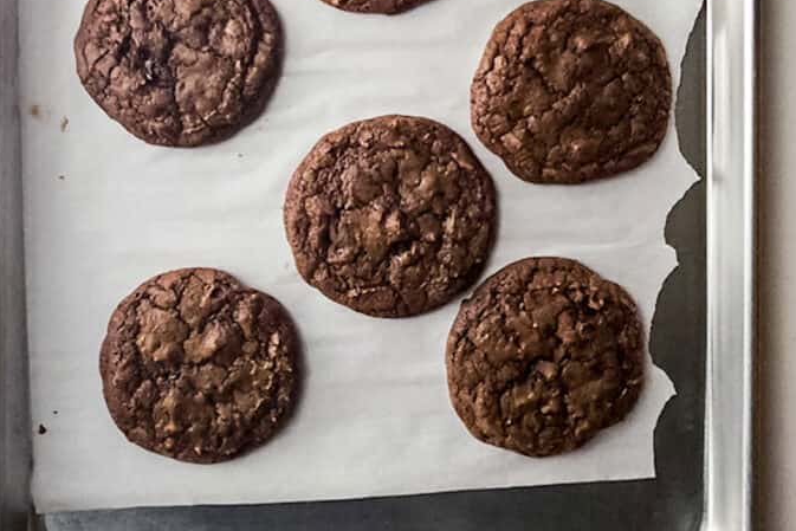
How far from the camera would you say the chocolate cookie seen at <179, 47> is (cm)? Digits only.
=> 71.4
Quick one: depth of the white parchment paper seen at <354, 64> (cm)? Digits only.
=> 72.6
